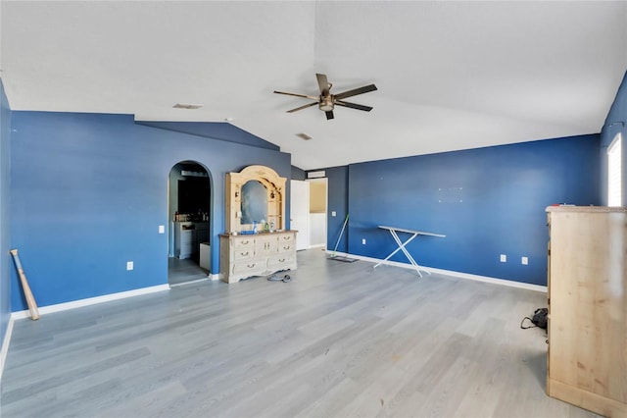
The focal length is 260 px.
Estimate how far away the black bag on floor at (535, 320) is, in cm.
286.9
